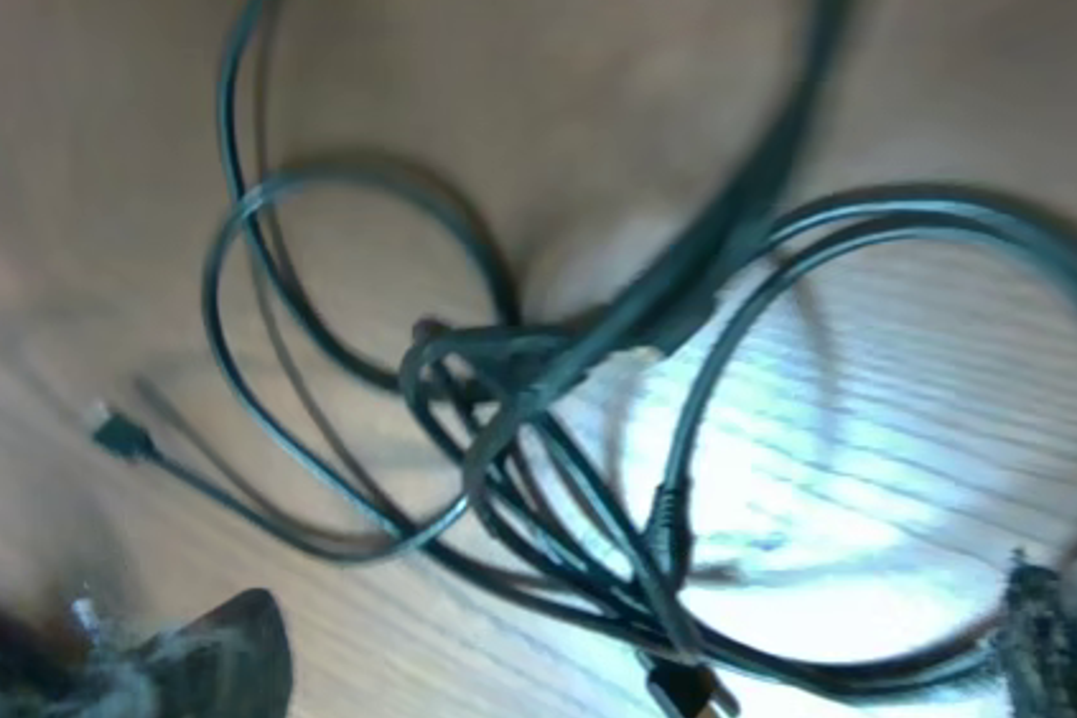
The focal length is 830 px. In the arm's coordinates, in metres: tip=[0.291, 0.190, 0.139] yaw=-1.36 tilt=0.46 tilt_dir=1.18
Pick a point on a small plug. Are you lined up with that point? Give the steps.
Small plug: pixel (698, 706)
Where the gripper would land: (833, 409)
Gap right in the image ≈ -0.037 m
Gap up in the image ≈ -0.101 m
Image right, in the arm's axes = (cos(yaw), sin(yaw)) = (cos(-1.36), sin(-1.36)) = (0.209, -0.978)
Image up, in the arm's axes = (-sin(yaw), cos(yaw)) = (0.978, 0.209)
Move = gap right · image right + gap up · image up = -0.037 · (0.209, -0.978) + (-0.101) · (0.978, 0.209) = (-0.107, 0.015) m
Goal = tip + move = (0.291, 0.190) + (-0.107, 0.015) = (0.184, 0.205) m
Distance to move = √((-0.107)² + 0.015²) = 0.108 m
Lined up (within 0.02 m)? 0.108 ≥ 0.02, so no
